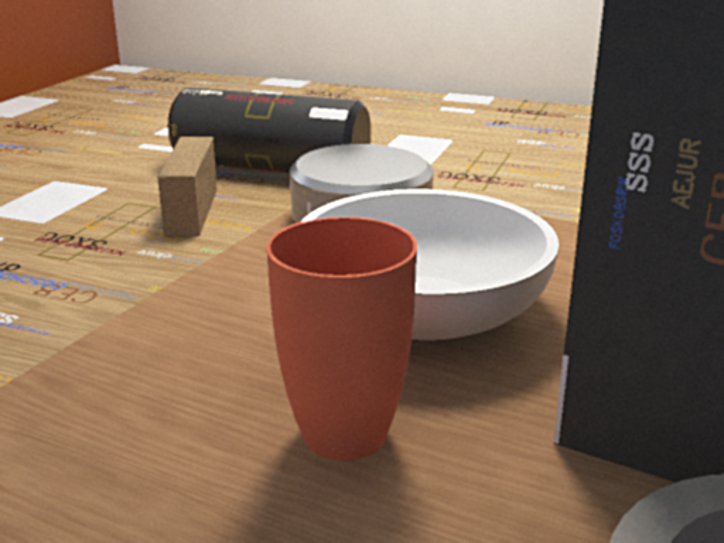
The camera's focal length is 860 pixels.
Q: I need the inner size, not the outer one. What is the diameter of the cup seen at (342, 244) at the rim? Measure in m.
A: 0.05m.
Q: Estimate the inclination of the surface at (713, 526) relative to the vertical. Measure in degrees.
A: 0 degrees.
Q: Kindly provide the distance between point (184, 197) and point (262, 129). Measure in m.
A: 0.10m.
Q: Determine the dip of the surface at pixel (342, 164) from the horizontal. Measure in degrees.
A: 0 degrees.
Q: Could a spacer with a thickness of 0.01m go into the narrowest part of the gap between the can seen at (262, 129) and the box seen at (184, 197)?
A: Yes.
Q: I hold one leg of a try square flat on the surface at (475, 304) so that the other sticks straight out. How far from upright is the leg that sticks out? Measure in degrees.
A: 84 degrees.
